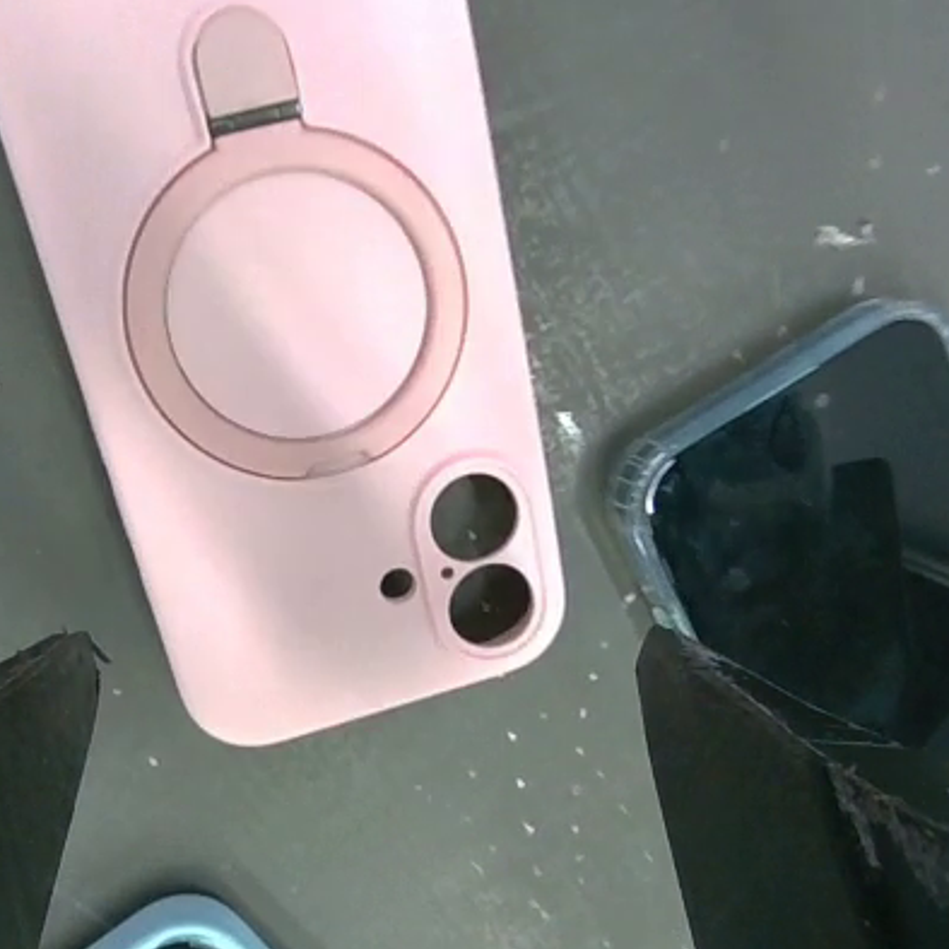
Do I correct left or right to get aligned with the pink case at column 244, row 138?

left

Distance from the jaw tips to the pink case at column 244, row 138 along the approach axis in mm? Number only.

59

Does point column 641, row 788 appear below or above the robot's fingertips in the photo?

below

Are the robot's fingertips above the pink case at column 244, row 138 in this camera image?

no

